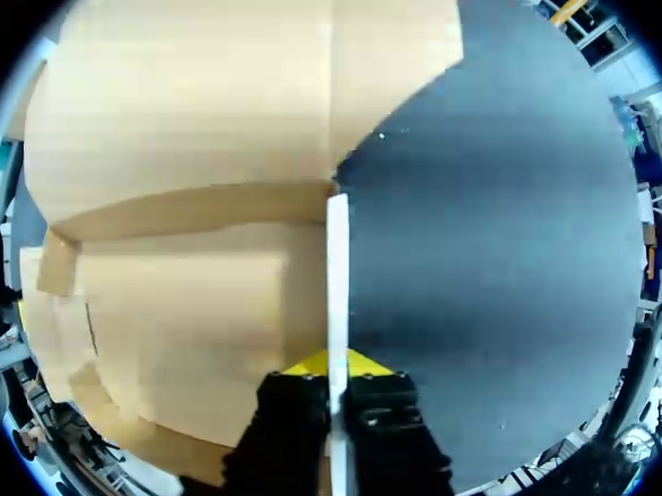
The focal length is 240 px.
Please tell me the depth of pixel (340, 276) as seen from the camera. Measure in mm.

86

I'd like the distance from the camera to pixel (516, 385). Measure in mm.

104

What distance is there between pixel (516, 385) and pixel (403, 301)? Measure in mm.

116

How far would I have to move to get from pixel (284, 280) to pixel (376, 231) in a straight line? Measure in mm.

48

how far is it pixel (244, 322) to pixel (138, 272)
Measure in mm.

77

